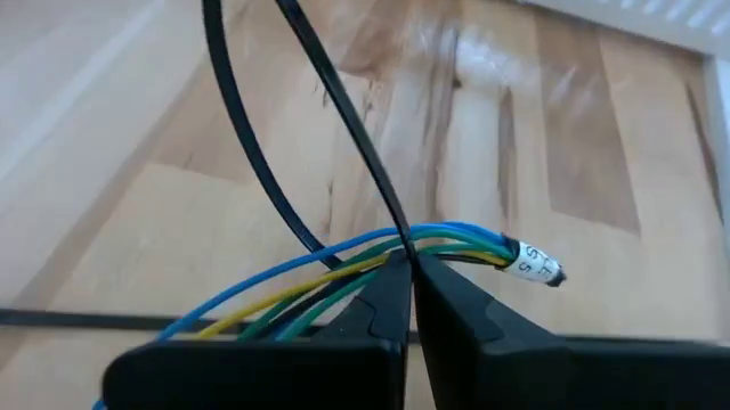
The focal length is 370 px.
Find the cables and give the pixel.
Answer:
(341, 268)

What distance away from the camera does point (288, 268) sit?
0.434 feet

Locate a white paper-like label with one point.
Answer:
(533,262)

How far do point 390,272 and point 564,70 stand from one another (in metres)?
0.204

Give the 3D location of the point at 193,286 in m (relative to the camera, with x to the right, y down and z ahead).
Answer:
(-0.061, 0.027, 0.127)

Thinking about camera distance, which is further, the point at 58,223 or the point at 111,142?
the point at 111,142

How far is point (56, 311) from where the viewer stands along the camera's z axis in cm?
11.6

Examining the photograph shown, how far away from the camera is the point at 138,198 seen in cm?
14.1

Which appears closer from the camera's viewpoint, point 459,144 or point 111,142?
point 111,142

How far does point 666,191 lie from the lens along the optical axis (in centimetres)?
18.3

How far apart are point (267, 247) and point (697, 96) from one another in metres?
0.273

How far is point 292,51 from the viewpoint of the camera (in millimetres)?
198

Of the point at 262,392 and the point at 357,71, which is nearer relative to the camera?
the point at 262,392

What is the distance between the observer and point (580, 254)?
0.157 metres

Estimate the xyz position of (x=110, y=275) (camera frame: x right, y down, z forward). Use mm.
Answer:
(-88, 23, 125)

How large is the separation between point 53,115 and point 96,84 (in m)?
0.023

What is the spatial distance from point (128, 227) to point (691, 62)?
1.126 ft

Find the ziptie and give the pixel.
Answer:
(341,103)

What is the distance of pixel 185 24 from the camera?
0.644ft

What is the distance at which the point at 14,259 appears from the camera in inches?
4.82
